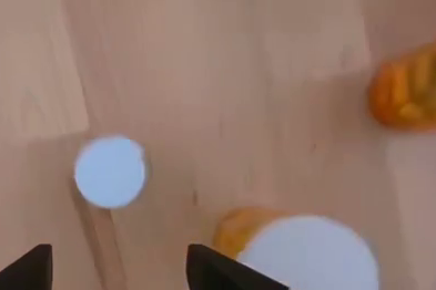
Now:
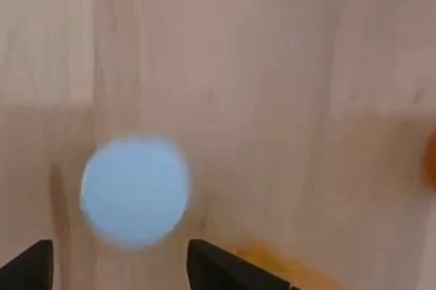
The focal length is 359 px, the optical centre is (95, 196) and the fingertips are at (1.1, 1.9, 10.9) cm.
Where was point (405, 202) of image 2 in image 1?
[364, 144]
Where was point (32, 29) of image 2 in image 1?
[37, 85]
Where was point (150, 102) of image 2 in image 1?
[130, 115]
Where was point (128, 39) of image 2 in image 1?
[104, 75]
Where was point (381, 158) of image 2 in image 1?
[330, 114]
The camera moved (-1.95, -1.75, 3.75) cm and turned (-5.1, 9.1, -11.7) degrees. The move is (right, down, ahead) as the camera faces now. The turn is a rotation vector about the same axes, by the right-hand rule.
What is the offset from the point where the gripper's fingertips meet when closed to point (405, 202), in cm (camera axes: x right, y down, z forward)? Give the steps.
In image 1: (364, 144)
Lens distortion: small
Without the rotation = (364, 144) rotated by (5.1, -9.1, 11.7) degrees = (294, 163)
Parallax in x = 294 - 405 = -111 px
Pixels from centre = 294 - 95 = 199 px
Depth = (focal length × move right - pixels from centre × move ahead) / parallax = (359 × (-1.95) - 199 × 3.75) / (-111) = (-700.05 - 746.25) / (-111) = -1446.3 / (-111) = 13.0 cm
Right of the camera ≈ 11.4 cm
Down from the camera ≈ 0.2 cm
From the fingertips = (right, down, depth) - fingertips = (11.4, 0.2, 13.0) - (1.1, 1.9, 10.9) = (10.3, -1.7, 2.1) cm
Between the fingers? no
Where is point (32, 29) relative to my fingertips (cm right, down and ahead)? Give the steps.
In image 1: (37, 85)
Lens distortion: small
Without the rotation = (37, 85) rotated by (5.1, -9.1, 11.7) degrees = (3, 28)
Parallax in x = 3 - 32 = -29 px
Pixels from centre = 3 - 95 = -92 px
Depth = (focal length × move right - pixels from centre × move ahead) / parallax = (359 × (-1.95) - (-92) × 3.75) / (-29) = (-700.05 - (-345)) / (-29) = -355.05 / (-29) = 12.2 cm
Right of the camera = (x - centre x) × depth / focal length = (32 - 95) × 12.2 / 359 = -2.1 cm
Down from the camera = (y - centre y) × depth / focal length = (29 - 196) × 12.2 / 359 = -5.7 cm
From the fingertips = (right, down, depth) - fingertips = (-2.1, -5.7, 12.2) - (1.1, 1.9, 10.9) = (-3.2, -7.6, 1.3) cm
Between the fingers? no
